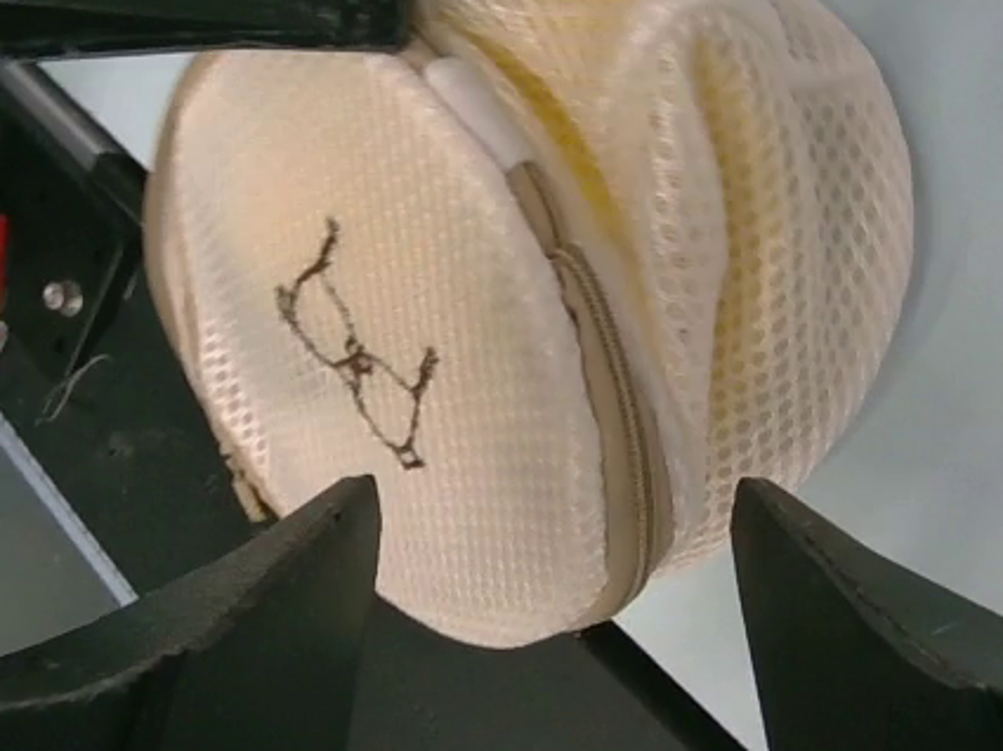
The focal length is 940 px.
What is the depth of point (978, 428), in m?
0.206
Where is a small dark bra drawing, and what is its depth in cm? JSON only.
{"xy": [355, 364], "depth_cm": 20.3}
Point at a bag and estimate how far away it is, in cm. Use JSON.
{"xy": [555, 270], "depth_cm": 16.6}
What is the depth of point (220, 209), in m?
0.222
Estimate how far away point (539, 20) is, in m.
0.172
